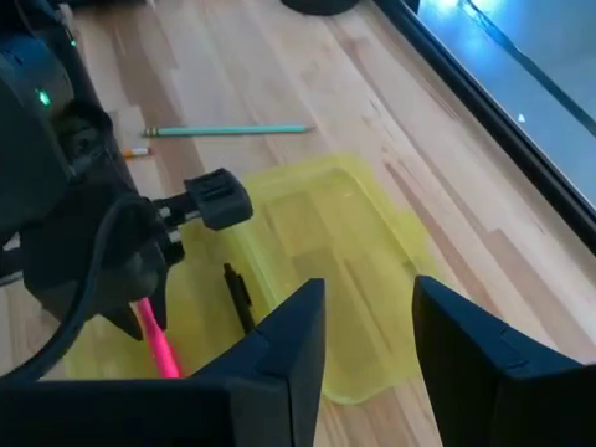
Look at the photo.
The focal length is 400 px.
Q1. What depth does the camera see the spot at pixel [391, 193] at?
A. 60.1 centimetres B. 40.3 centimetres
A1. B

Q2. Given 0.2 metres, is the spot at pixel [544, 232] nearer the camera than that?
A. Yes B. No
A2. B

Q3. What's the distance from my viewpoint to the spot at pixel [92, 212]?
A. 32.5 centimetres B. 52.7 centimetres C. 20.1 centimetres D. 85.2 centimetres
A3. C

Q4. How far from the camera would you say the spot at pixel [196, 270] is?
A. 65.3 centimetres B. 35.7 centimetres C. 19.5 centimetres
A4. B

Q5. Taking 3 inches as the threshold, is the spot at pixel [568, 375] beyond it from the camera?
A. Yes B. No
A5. B

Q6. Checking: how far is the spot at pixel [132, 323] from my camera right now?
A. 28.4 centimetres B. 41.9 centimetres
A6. A

